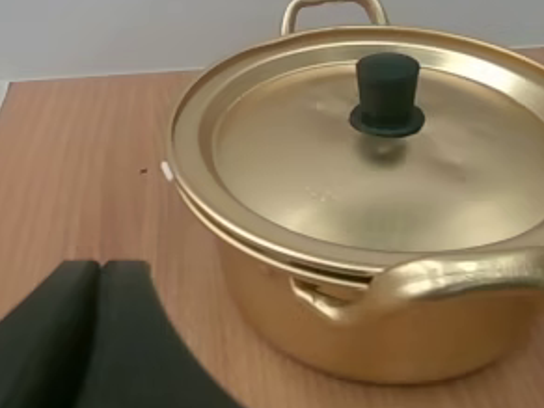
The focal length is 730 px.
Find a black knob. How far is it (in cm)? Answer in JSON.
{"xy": [384, 112], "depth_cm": 27.0}
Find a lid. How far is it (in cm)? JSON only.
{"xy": [367, 148], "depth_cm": 26.6}
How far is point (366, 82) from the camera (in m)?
0.268
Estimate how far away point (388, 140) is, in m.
0.268
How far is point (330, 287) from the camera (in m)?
0.227
